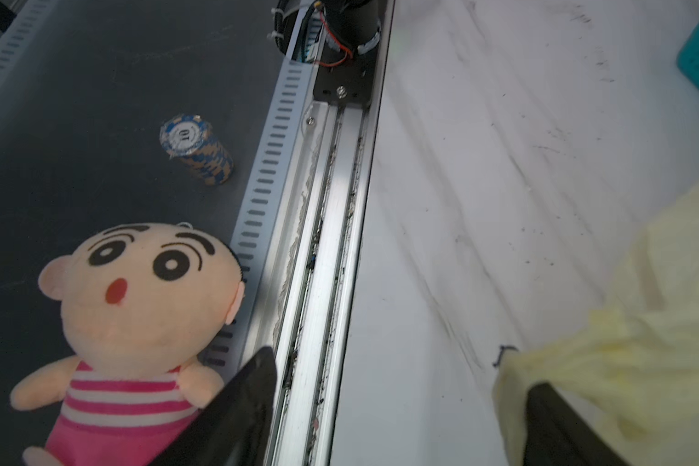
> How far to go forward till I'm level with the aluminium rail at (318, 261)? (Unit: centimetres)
~18.3 cm
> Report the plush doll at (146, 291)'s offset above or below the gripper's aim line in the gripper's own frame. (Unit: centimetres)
5.9 cm down
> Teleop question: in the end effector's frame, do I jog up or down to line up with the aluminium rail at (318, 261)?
Down
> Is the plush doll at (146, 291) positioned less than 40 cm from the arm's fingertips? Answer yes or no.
Yes
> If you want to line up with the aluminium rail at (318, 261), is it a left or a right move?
Left
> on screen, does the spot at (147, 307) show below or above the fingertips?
Above
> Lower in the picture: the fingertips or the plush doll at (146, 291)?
The fingertips
